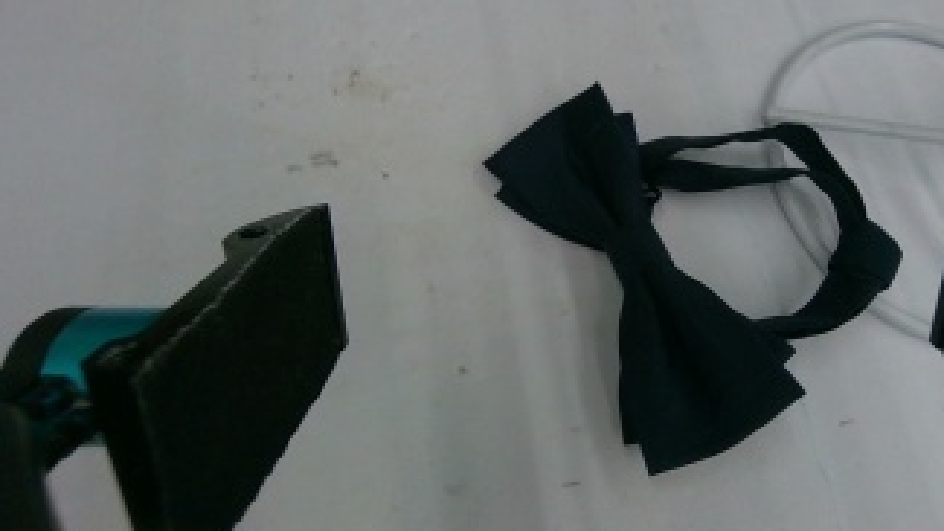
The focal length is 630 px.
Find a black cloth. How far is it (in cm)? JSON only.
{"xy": [707, 384], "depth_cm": 17.4}
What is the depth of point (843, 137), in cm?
24.3
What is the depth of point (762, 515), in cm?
18.2
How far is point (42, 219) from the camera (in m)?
0.188
